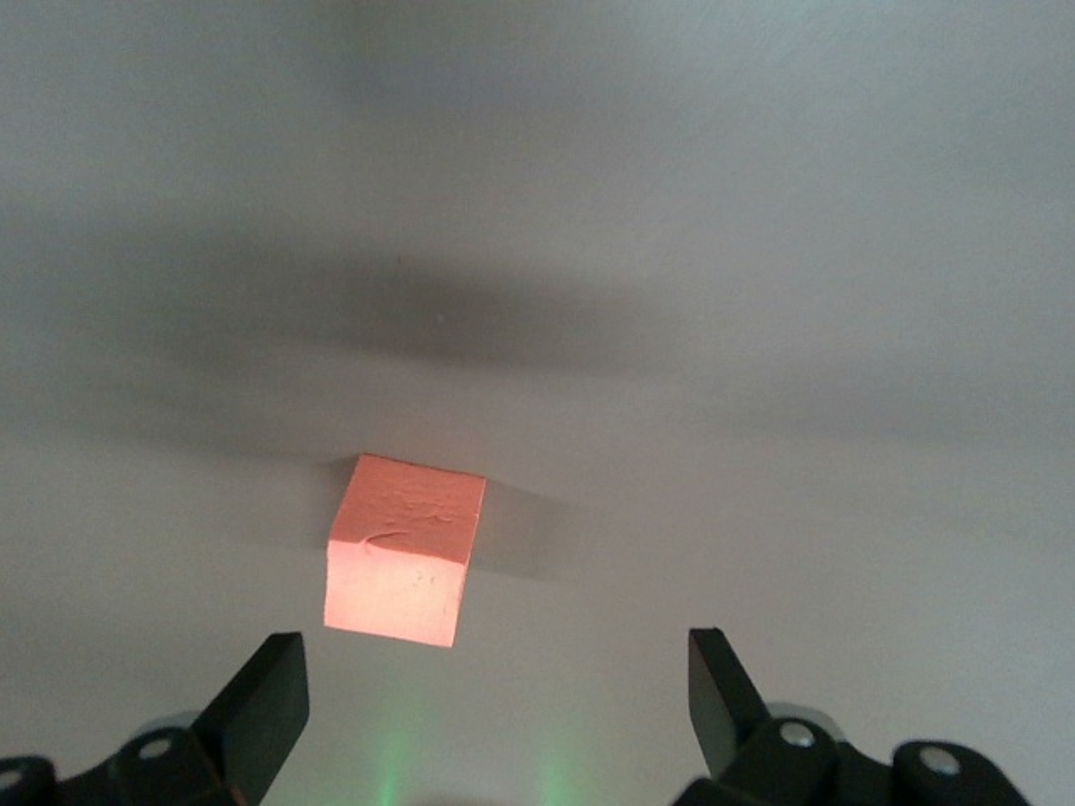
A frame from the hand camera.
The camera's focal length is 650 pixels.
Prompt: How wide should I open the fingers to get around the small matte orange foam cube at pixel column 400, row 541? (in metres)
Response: 0.061 m

